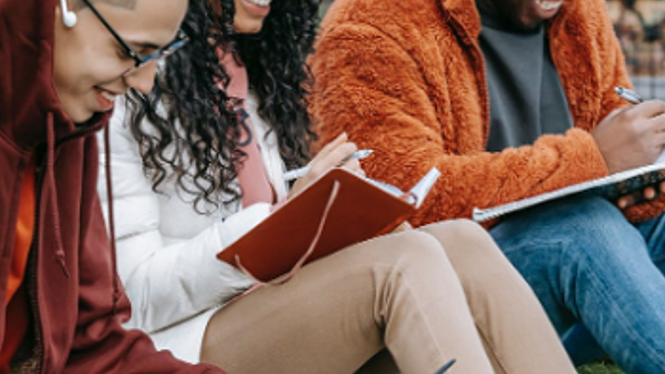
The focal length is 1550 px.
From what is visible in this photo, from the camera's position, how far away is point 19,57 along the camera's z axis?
2.42m

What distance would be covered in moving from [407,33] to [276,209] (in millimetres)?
949

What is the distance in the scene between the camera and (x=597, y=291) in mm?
3397

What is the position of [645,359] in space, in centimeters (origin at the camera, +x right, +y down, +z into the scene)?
(68, 37, 336)

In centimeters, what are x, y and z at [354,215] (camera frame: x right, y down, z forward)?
(4, 5, 295)

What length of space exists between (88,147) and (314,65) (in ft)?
3.40

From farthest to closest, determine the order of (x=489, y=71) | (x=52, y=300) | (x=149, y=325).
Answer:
(x=489, y=71) → (x=149, y=325) → (x=52, y=300)

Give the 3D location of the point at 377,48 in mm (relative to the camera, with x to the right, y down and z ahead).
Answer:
(104, -324, 3664)

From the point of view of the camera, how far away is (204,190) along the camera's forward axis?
3.21m

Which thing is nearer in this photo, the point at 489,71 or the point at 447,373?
the point at 447,373

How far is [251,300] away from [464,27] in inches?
40.4

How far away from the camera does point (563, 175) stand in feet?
11.8

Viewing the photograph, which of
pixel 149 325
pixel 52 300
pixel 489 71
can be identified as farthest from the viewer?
pixel 489 71

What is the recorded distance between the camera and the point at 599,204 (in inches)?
136

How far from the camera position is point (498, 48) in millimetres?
3894

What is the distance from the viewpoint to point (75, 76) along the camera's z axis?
2.50 m

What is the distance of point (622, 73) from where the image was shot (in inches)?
165

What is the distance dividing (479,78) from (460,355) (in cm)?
110

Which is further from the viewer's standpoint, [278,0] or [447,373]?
[278,0]

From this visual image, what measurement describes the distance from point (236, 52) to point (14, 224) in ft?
3.44

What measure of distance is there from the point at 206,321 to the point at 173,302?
0.26 ft

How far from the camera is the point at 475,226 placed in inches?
123
